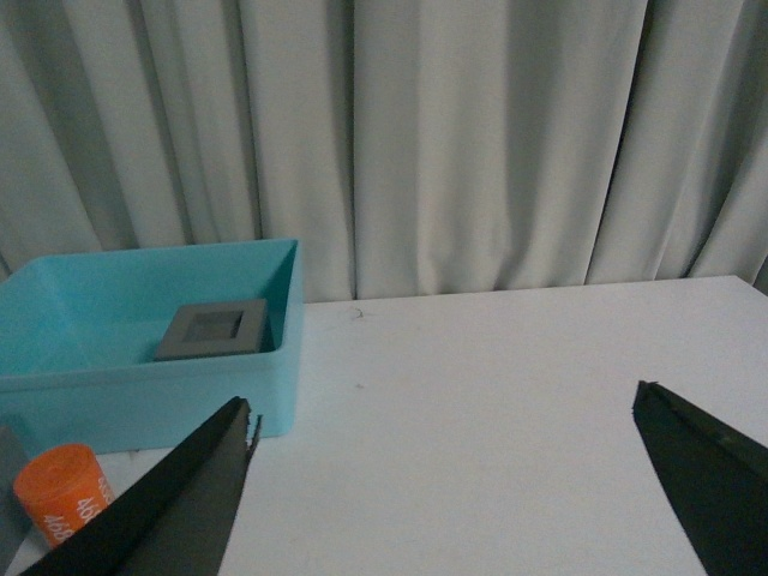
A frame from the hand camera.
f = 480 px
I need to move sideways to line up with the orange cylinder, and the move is 21.3cm to the left.
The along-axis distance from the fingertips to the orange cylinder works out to 12.2cm.
